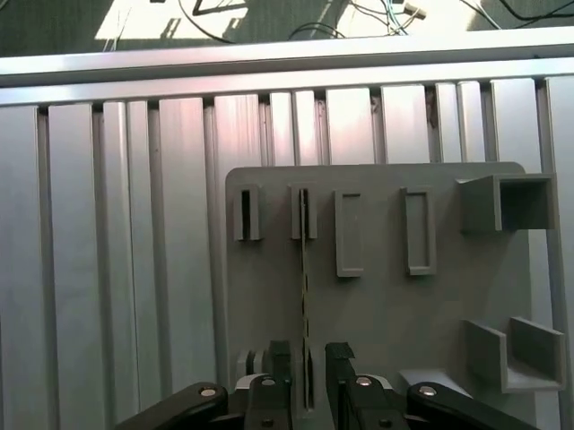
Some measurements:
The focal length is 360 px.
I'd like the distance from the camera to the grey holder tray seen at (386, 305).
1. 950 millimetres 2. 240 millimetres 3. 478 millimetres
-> 2
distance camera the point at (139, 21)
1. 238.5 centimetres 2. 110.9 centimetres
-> 2
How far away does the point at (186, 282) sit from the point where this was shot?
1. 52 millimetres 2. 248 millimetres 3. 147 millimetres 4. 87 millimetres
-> 2
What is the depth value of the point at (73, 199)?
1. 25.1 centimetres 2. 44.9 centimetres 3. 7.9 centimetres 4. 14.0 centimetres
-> 1
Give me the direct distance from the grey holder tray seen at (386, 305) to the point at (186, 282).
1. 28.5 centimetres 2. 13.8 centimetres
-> 2
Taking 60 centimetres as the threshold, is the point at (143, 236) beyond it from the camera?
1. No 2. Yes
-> 1
